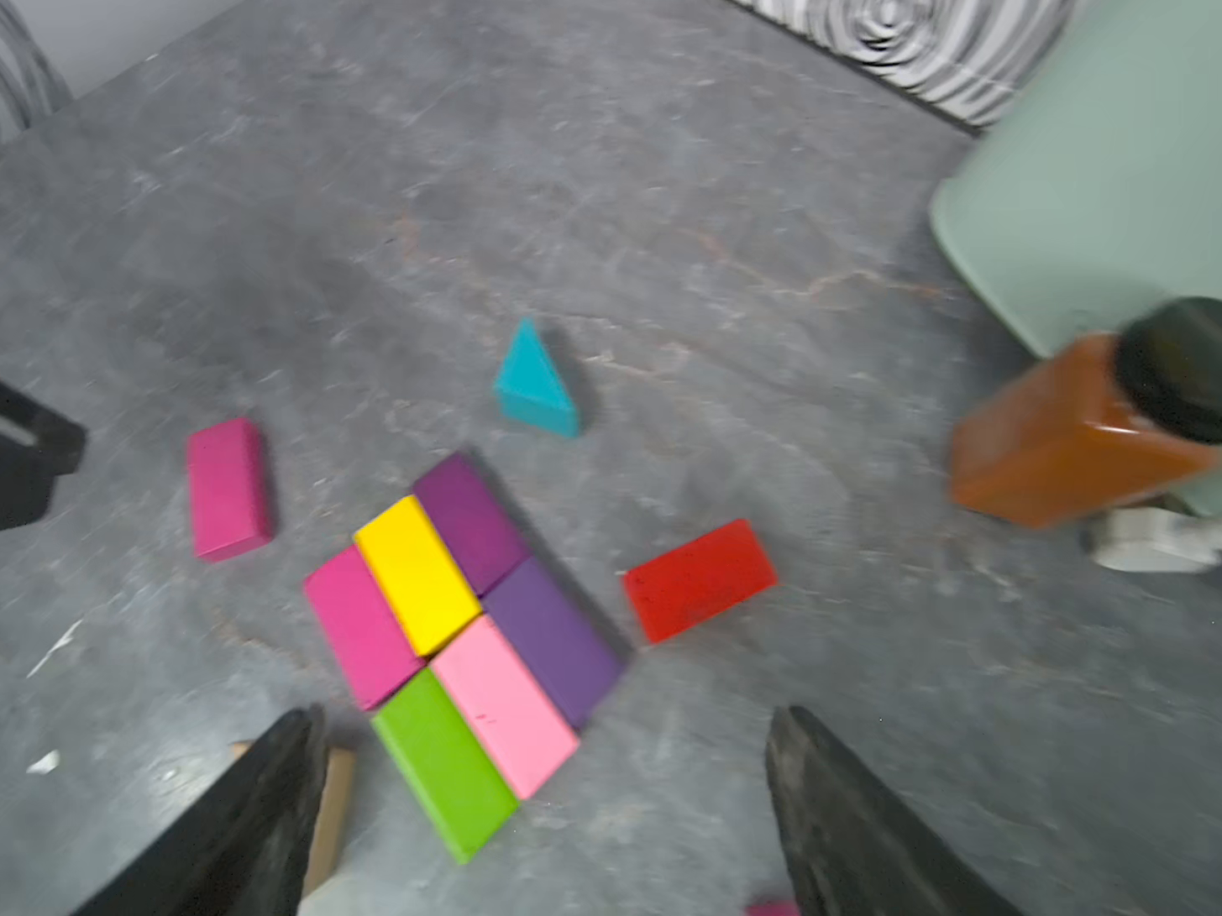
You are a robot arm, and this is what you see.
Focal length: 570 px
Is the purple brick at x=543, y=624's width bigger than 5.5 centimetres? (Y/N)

N

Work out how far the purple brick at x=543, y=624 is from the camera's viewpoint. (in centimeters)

About 23.8 centimetres.

